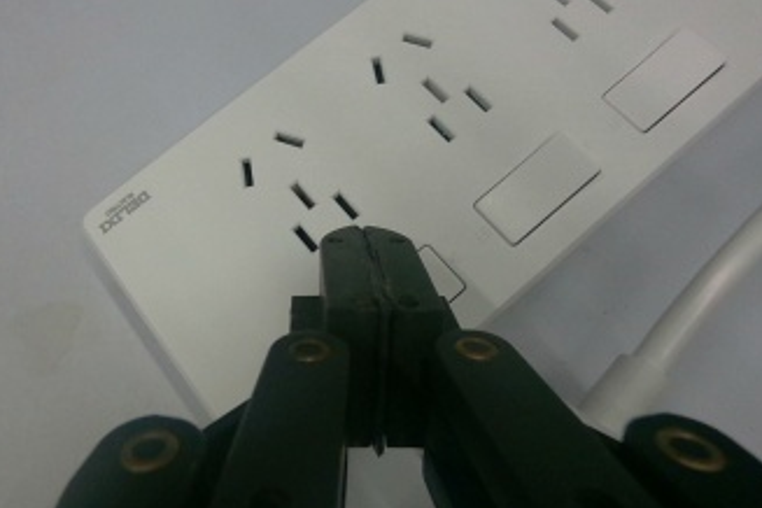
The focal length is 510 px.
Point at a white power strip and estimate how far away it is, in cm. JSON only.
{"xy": [490, 106], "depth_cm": 12.9}
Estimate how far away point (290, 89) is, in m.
0.137
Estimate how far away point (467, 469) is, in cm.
6.3
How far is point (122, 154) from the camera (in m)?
0.164
